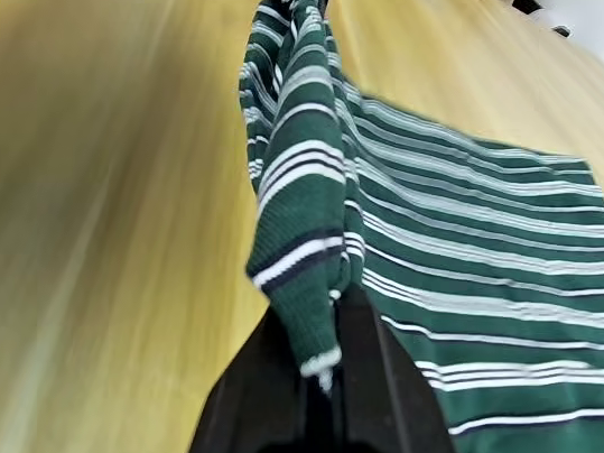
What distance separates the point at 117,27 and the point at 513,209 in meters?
0.297

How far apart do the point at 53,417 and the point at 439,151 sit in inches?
10.88

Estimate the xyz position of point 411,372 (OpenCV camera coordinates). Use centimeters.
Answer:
(2.0, 2.7, 5.9)

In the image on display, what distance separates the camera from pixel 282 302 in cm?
6.4

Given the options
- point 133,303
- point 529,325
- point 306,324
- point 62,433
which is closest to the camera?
point 306,324

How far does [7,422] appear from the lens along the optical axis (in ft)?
0.317

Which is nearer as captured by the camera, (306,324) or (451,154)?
(306,324)

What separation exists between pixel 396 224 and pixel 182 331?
0.131m

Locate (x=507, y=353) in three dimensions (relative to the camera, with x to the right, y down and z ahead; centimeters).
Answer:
(10.3, 6.4, 16.1)

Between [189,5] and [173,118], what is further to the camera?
[189,5]

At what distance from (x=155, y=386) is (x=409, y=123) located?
0.839ft

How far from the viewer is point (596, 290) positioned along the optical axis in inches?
8.26

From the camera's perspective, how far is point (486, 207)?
0.801 ft

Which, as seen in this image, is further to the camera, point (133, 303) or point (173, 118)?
point (173, 118)

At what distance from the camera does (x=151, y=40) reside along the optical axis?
0.783ft

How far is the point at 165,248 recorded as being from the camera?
149mm

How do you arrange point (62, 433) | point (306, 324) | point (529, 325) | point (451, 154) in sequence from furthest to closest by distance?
point (451, 154), point (529, 325), point (62, 433), point (306, 324)

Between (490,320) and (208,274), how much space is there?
14.2 centimetres

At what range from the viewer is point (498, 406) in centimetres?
14.5

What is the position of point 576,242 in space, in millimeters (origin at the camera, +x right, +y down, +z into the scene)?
(205, 12, 242)

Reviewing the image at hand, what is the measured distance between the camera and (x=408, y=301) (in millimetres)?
164

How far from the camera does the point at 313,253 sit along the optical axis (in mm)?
65
